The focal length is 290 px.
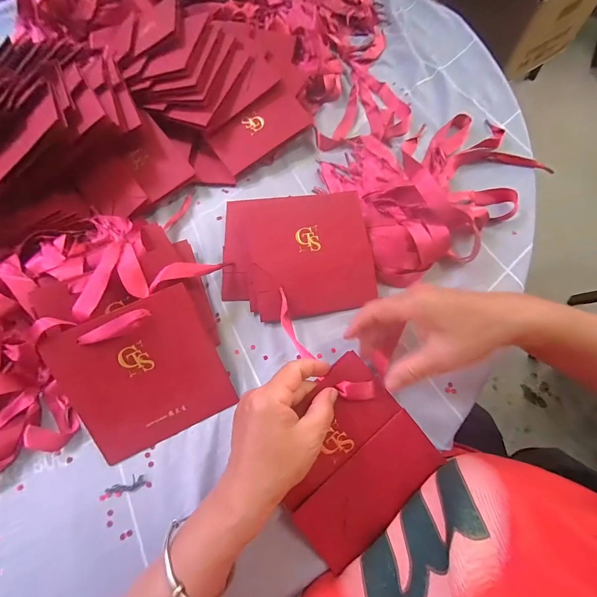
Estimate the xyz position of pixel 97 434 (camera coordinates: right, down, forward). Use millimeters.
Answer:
(-197, 134, 285)

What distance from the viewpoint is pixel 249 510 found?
19.9cm

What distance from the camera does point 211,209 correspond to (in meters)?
0.408

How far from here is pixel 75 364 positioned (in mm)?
270

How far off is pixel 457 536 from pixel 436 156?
1.424 ft

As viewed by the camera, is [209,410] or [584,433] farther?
[584,433]

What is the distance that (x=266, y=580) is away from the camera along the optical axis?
0.829ft

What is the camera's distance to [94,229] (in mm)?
381

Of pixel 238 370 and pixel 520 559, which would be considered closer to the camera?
pixel 520 559

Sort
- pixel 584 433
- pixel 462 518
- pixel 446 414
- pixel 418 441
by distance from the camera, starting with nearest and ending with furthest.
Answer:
pixel 462 518, pixel 418 441, pixel 446 414, pixel 584 433

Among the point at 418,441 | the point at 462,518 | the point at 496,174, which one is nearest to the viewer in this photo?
the point at 462,518

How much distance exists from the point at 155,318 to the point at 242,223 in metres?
0.150

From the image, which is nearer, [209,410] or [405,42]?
[209,410]

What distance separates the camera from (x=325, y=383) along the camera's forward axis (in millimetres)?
266

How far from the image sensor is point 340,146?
0.439 metres

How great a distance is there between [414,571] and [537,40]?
1452 millimetres

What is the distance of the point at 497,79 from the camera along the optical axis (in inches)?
19.64

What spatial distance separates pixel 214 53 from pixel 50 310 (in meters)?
0.407

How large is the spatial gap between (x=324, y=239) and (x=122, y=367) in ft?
0.820

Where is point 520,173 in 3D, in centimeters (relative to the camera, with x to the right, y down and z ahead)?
(31.4, -17.7, 40.9)

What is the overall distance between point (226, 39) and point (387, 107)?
266mm

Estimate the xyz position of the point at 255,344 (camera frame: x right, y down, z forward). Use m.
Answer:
(-0.049, 0.053, 0.330)

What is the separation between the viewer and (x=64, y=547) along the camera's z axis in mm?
278
